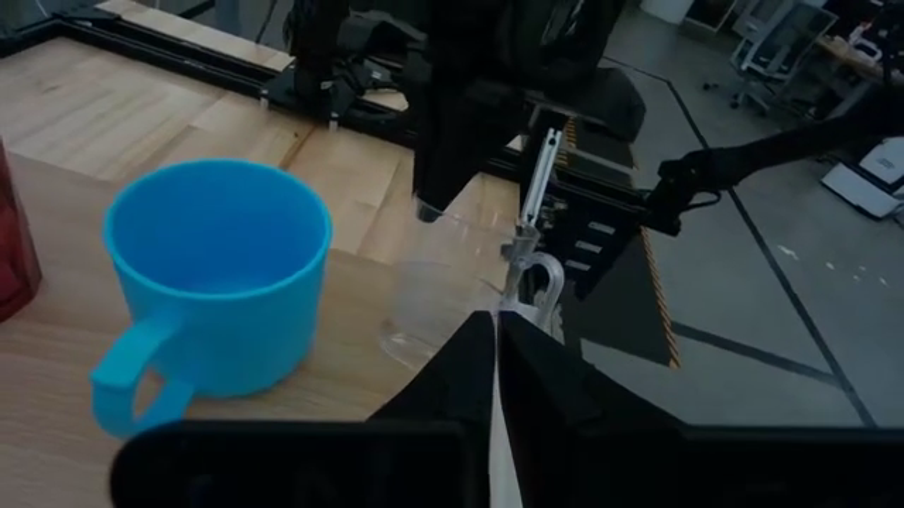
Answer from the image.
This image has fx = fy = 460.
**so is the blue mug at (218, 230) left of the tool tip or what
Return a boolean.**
true

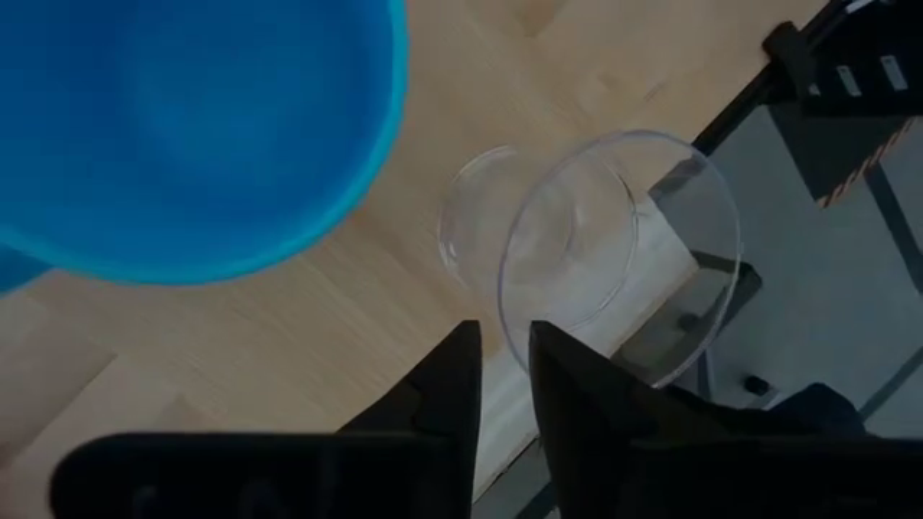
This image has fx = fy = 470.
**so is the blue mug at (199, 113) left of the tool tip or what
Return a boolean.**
true

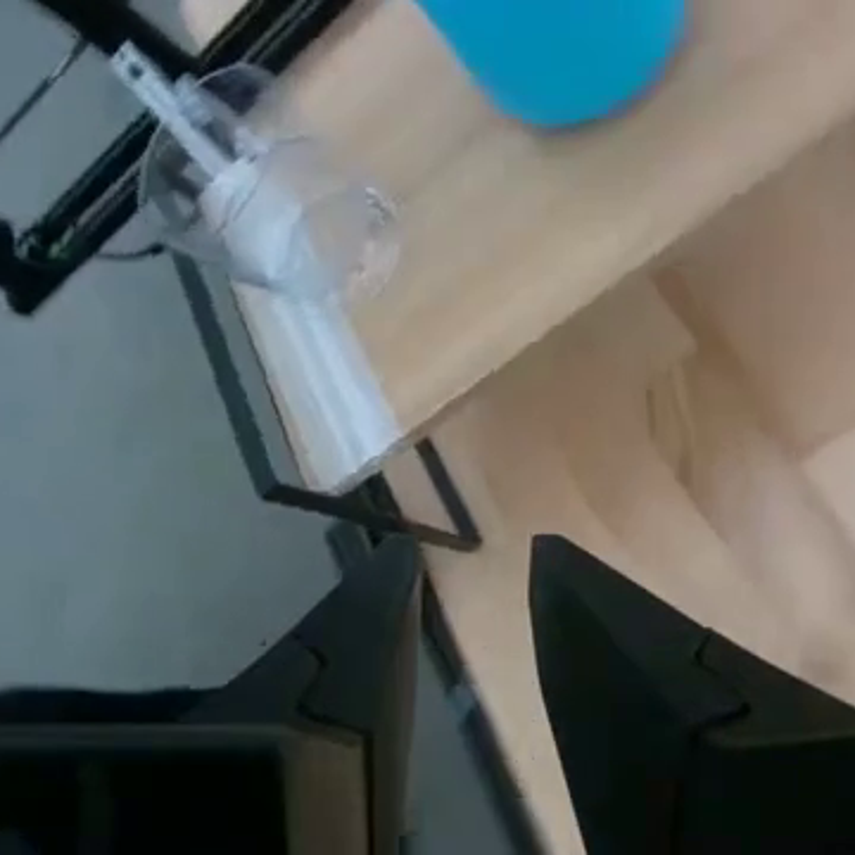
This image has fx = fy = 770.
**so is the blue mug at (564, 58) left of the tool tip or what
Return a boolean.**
false

